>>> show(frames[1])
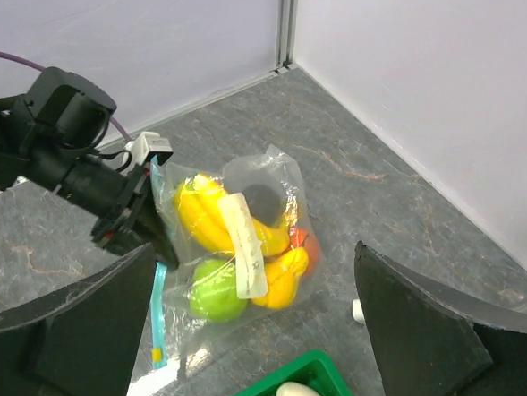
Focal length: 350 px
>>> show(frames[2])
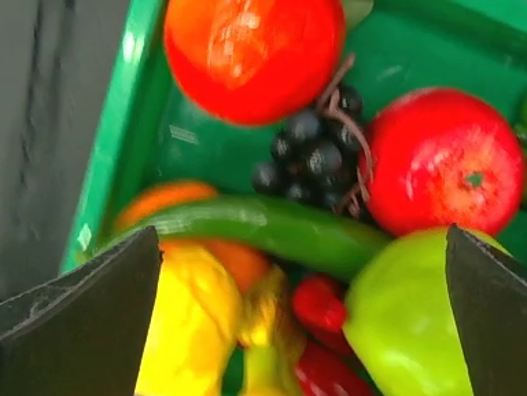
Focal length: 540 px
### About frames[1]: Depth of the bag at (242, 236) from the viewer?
About 0.389 m

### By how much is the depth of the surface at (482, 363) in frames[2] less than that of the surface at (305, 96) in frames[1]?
0.641 m

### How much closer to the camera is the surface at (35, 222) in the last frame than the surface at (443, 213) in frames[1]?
0.272 m

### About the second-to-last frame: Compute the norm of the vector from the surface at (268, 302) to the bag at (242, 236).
About 0.089 m

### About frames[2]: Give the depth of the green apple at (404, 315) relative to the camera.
About 0.184 m

